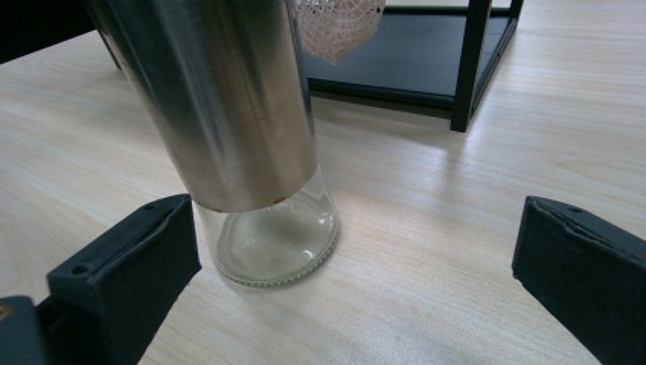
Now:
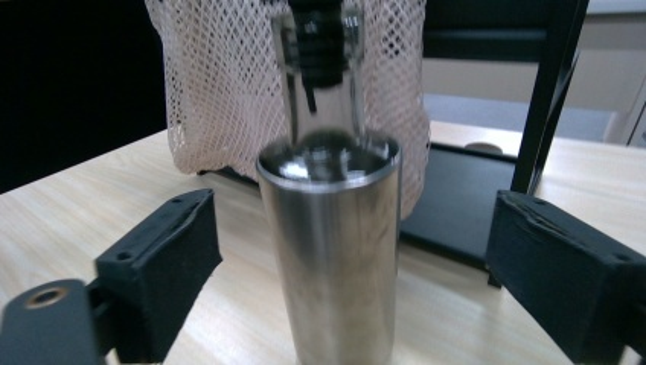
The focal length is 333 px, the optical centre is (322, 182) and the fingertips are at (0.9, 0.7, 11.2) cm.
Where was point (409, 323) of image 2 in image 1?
[354, 174]
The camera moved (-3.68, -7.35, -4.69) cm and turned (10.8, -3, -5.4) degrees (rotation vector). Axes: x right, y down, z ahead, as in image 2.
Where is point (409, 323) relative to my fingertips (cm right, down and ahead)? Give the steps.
Match in image 1: (354, 174)
Lens distortion: small
With the camera's turn undone = (354, 174) rotated by (-10.8, 3, 5.4) degrees = (370, 241)
Shift in y = 241 - 323 = -82 px
Pixels from centre = 241 - 182 = 59 px
Depth = (focal length * move down - pixels from centre * move ahead) / shift = (333 * (-7.35) - 59 * (-4.69)) / (-82) = (-2447.55 - (-276.71)) / (-82) = -2170.84 / (-82) = 26.5 cm
Right of the camera = (x - centre x) * depth / focal length = (409 - 322) * 26.5 / 333 = 6.9 cm
Down from the camera = (y - centre y) * depth / focal length = (323 - 182) * 26.5 / 333 = 11.2 cm
From the fingertips = (right, down, depth) - fingertips = (6.9, 11.2, 26.5) - (0.9, 0.7, 11.2) = (6.0, 10.5, 15.3) cm
Between the fingers? no
